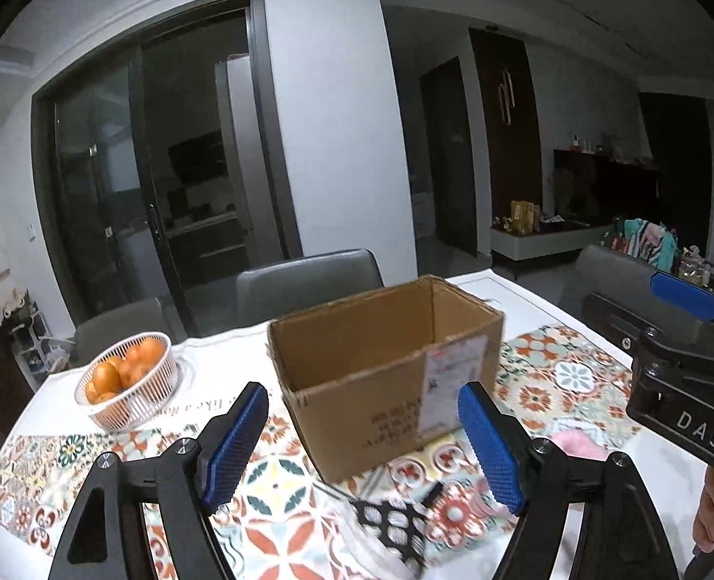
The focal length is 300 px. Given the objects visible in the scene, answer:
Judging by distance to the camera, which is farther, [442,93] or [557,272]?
[442,93]

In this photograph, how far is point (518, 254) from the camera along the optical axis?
218.0 centimetres

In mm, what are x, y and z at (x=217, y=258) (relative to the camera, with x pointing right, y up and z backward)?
(-1574, 365, -3138)

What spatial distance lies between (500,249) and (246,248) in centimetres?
203.1

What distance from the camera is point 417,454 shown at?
31.2 centimetres

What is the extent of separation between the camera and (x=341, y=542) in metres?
0.221

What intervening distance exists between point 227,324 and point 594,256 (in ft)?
8.049

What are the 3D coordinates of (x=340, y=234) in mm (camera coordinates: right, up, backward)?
(-83, 278, -1474)

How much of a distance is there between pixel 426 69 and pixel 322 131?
2.487 meters

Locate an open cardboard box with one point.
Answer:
(386, 360)

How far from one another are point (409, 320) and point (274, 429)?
24.8 cm

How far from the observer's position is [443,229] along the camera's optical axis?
3.506 m

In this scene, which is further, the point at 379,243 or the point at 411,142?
the point at 411,142

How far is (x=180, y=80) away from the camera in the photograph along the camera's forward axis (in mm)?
2239

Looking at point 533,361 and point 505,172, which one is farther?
point 505,172

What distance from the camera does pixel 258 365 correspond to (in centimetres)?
53.1

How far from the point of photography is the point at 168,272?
1.411m

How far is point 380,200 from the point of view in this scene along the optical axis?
1453 millimetres
